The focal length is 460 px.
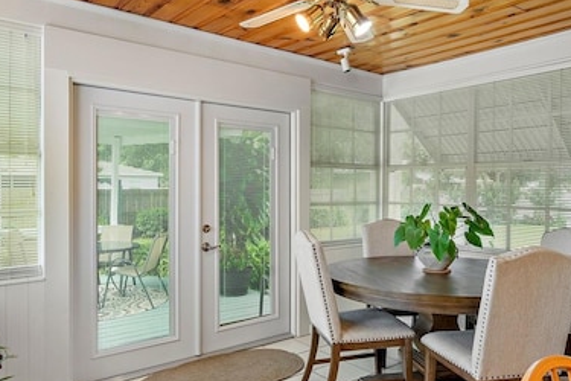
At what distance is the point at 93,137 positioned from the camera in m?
3.05

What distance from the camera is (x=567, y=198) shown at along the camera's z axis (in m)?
3.27

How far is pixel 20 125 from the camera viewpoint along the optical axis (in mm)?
2793

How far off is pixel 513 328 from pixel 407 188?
256 centimetres

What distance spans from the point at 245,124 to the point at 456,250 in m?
1.89

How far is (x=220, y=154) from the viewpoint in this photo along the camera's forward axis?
3.58 metres

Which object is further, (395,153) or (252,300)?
(395,153)

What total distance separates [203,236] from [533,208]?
8.37ft

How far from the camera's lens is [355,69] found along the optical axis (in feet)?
14.4

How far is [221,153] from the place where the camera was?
3.59 m

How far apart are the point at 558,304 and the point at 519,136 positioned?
75.4 inches

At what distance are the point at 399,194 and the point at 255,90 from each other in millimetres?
1834

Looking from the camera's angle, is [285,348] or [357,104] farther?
[357,104]

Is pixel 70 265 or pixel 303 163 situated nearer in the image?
pixel 70 265

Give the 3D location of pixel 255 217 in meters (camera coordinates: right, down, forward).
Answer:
(-0.24, 0.22, 3.78)

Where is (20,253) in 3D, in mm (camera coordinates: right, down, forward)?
(-1551, 374, 2777)

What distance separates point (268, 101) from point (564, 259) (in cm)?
247

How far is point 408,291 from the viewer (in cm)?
231

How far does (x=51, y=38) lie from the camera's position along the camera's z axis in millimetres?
2820

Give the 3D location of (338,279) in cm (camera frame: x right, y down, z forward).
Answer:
(32, 52, 267)

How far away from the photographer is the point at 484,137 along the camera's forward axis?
380 centimetres

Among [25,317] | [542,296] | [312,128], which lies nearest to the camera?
[542,296]

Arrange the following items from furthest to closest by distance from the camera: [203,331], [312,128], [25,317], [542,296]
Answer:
[312,128]
[203,331]
[25,317]
[542,296]
